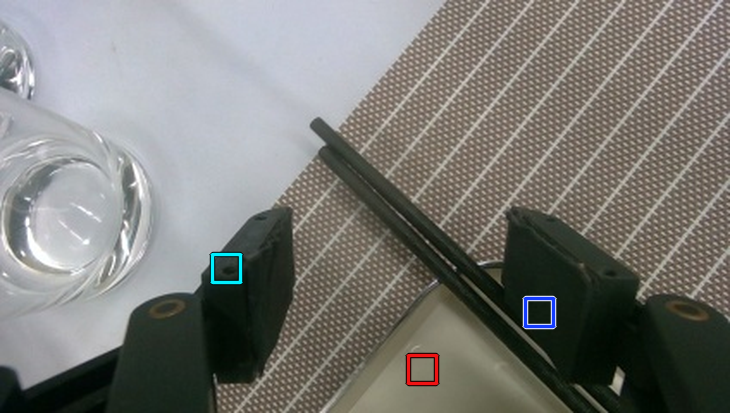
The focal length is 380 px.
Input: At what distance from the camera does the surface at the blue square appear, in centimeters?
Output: 8.2 cm
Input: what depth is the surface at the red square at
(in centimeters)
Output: 12.4 cm
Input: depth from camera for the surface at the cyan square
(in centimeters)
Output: 6.9 cm
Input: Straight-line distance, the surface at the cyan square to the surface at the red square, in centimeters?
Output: 8.3 cm
